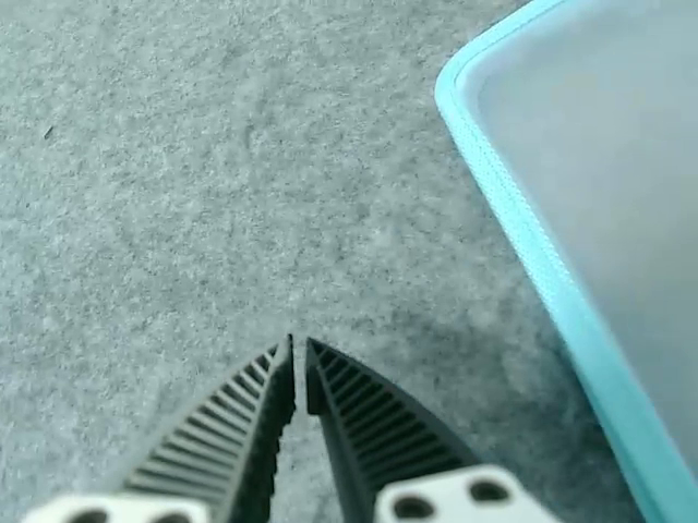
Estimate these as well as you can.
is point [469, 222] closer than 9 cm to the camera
no
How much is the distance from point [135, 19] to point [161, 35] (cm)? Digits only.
3.1
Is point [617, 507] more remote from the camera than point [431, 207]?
no
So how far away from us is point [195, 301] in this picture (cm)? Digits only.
19.9
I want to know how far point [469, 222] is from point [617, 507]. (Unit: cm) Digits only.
9.2
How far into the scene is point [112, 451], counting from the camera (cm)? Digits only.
18.8
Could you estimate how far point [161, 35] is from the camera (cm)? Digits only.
28.0
